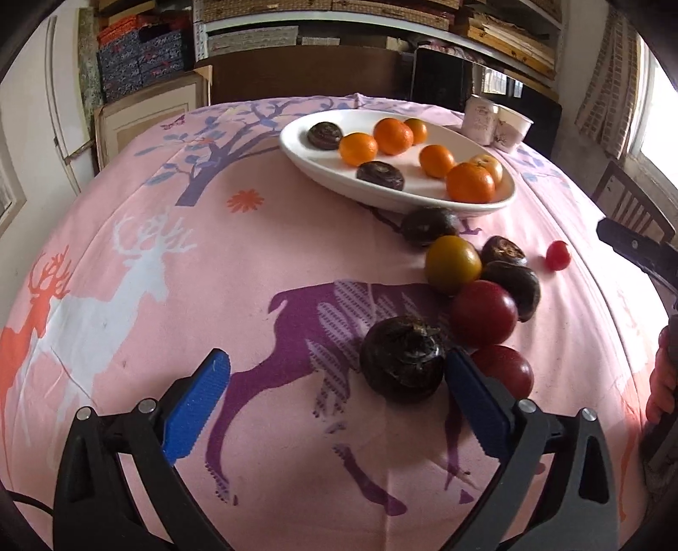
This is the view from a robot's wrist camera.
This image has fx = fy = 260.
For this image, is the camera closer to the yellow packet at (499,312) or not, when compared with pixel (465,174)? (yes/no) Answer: not in this picture
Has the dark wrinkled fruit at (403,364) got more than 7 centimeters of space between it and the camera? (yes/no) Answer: yes
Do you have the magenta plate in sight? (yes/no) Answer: no
